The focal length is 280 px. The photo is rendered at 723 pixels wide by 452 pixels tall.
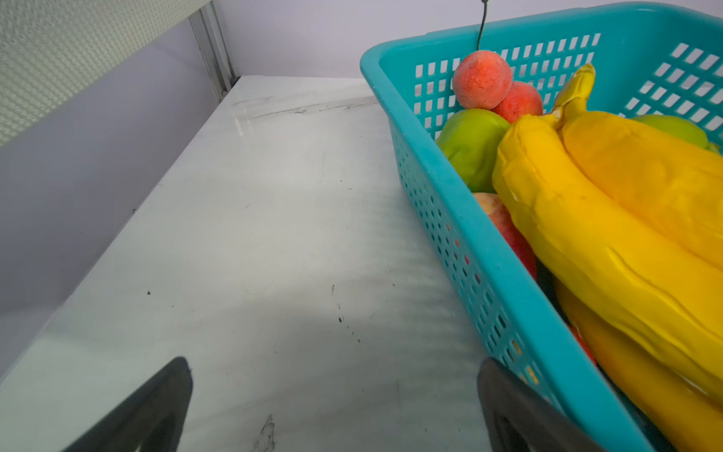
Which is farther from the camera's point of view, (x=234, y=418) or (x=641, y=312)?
(x=234, y=418)

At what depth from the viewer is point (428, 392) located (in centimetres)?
17.2

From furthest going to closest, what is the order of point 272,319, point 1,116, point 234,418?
point 272,319, point 234,418, point 1,116

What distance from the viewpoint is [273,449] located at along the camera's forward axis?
0.507 ft

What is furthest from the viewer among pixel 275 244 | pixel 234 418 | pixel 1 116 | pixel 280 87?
pixel 280 87

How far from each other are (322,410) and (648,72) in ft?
1.141

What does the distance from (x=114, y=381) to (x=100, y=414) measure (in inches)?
0.67

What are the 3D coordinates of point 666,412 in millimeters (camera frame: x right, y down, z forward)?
(112, 64, 119)

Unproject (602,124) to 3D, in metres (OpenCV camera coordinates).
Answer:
(0.110, -0.044, 0.140)

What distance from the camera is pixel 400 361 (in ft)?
0.596

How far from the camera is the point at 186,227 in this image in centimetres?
24.8

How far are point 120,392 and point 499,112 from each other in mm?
318

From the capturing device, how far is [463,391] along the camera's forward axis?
0.172 metres

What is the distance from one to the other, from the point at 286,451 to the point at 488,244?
0.144 m

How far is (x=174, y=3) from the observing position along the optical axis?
16.4 centimetres

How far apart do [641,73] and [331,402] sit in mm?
343

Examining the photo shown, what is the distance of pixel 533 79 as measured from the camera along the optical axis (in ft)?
0.852

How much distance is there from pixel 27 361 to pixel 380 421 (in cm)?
24.1

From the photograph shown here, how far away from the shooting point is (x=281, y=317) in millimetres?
197

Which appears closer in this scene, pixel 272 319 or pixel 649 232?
pixel 649 232

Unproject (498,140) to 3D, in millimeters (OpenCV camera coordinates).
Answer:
(92, -55, 201)

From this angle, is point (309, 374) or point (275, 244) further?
point (275, 244)

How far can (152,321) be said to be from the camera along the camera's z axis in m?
0.197
